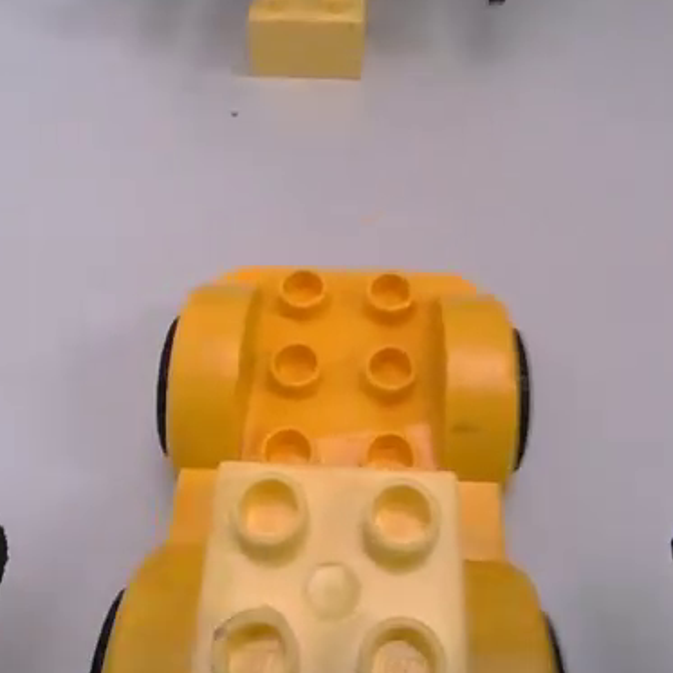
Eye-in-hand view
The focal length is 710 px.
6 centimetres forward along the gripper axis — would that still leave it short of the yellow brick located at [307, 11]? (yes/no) yes
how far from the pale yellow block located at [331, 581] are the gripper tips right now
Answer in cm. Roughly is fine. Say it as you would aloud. one centimetre
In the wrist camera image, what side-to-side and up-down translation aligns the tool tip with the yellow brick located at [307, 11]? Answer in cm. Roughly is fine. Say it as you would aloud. left: one centimetre, then up: five centimetres
